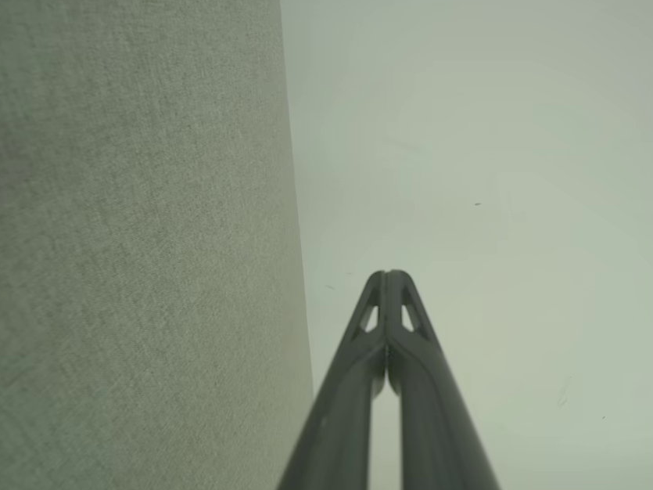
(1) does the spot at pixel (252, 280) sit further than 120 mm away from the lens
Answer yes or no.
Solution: Yes
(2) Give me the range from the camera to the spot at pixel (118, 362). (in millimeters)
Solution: 161
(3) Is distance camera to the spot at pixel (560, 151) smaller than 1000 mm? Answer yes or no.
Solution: Yes
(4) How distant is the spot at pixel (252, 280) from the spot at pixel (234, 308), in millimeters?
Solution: 30
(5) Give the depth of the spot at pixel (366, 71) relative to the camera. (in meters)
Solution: 0.495
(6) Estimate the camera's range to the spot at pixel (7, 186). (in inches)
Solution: 4.5
